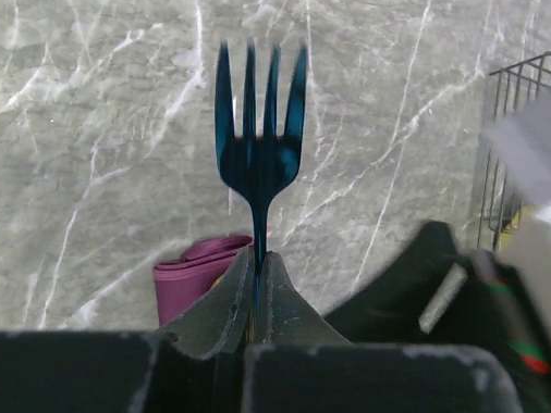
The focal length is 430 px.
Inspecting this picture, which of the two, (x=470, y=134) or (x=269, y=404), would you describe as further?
(x=470, y=134)

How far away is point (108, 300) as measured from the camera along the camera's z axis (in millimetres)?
317

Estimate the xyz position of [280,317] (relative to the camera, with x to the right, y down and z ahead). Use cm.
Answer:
(0.1, 2.2, 8.5)

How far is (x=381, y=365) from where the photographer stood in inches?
1.26

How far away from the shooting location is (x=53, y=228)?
29.0 centimetres

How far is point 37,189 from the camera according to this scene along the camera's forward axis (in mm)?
282

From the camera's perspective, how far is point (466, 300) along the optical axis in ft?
0.486

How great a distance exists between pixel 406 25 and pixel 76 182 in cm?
36.7

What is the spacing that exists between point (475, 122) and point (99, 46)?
1.505 feet

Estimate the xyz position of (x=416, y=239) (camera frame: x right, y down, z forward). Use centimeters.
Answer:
(5.5, 1.3, 16.4)

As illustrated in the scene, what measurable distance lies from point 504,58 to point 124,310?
0.562m

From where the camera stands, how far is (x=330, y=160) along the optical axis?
42.0 centimetres

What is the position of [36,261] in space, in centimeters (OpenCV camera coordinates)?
(-16.1, 3.7, 28.7)

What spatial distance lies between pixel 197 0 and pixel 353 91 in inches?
6.89

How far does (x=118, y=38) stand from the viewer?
297 millimetres

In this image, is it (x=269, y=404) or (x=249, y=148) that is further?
(x=249, y=148)

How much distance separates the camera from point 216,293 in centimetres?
9.9

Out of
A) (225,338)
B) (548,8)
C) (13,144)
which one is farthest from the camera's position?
(548,8)

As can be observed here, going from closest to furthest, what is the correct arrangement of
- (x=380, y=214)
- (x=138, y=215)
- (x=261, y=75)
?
(x=138, y=215) < (x=261, y=75) < (x=380, y=214)

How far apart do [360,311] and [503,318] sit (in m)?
0.055

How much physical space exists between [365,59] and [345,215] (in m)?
0.160

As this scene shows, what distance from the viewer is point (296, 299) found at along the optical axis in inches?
3.78

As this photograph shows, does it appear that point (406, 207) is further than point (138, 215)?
Yes
